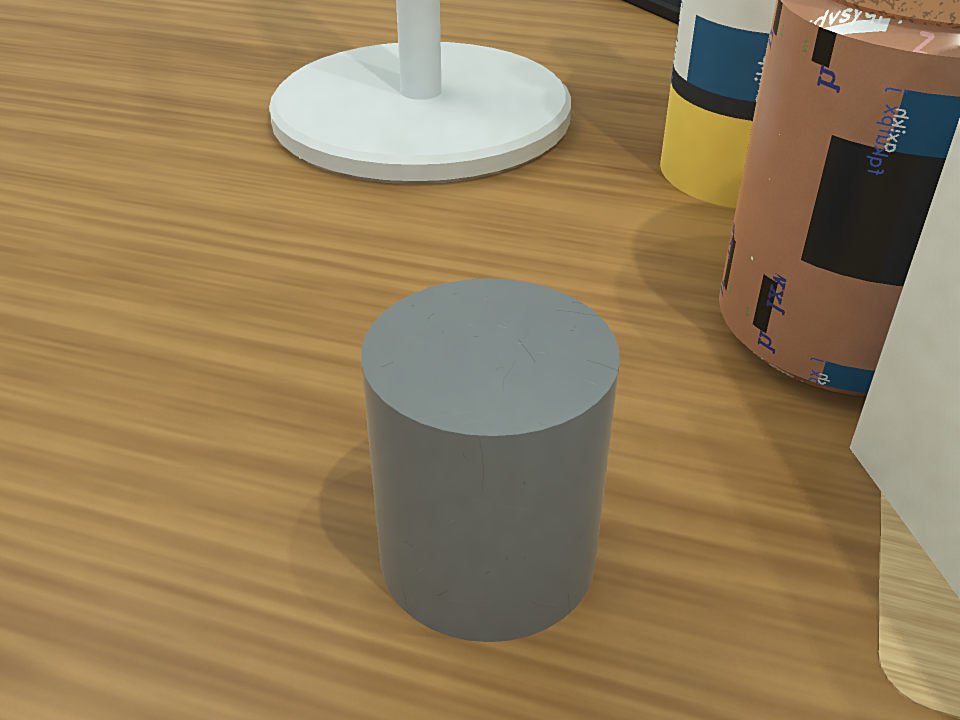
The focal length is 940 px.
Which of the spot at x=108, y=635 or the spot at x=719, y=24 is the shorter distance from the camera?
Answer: The spot at x=108, y=635.
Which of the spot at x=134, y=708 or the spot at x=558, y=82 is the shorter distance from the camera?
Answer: The spot at x=134, y=708.
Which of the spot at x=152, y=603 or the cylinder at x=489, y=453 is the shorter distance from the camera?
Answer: The cylinder at x=489, y=453.
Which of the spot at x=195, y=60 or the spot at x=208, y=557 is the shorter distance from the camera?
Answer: The spot at x=208, y=557.
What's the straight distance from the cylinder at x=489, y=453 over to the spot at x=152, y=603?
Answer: 10.7 cm.
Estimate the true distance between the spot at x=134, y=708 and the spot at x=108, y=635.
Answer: 2.3 cm.
